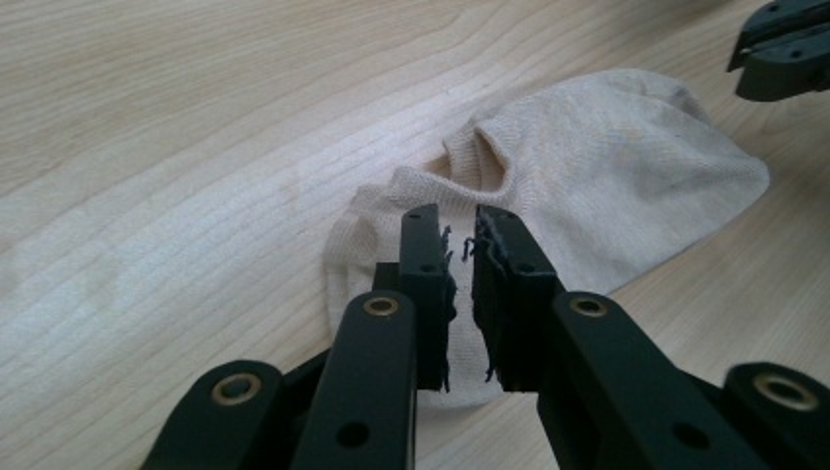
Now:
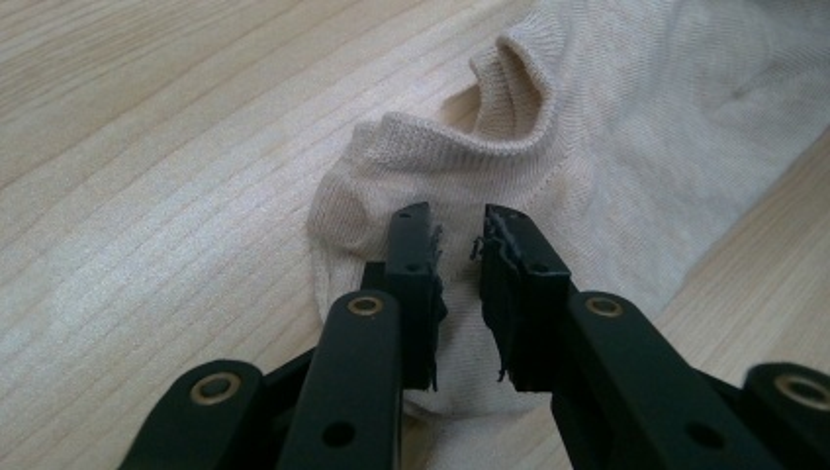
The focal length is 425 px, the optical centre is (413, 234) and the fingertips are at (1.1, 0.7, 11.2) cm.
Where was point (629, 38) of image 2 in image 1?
[575, 137]
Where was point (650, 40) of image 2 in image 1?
[592, 140]
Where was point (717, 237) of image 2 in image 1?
[615, 287]
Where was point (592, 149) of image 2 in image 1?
[539, 212]
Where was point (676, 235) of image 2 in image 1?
[584, 280]
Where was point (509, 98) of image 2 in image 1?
[478, 169]
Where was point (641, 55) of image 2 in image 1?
[582, 150]
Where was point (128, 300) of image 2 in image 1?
[171, 288]
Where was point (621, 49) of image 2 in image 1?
[567, 145]
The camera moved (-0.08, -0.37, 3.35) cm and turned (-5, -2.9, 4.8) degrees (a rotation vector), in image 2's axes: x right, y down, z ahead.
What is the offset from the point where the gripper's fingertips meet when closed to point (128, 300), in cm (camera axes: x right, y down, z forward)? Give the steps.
Match in image 1: (171, 288)
Lens distortion: small
Without the rotation = (171, 288) rotated by (5, 2.9, -4.8) degrees = (204, 268)
Parallax in x = 204 - 128 = 76 px
Pixels from centre = 204 - 413 = -209 px
Depth = (focal length * move right - pixels from centre * move ahead) / parallax = (425 * (-0.08) - (-209) * 3.35) / 76 = (-34 - (-700.15)) / 76 = 666.15 / 76 = 8.8 cm
Right of the camera = (x - centre x) * depth / focal length = (128 - 413) * 8.8 / 425 = -5.9 cm
Down from the camera = (y - centre y) * depth / focal length = (300 - 234) * 8.8 / 425 = 1.4 cm
Offset = (right, down, depth) - fingertips = (-5.9, 1.4, 8.8) - (1.1, 0.7, 11.2) = (-7.0, 0.7, -2.4) cm
Between the fingers? no
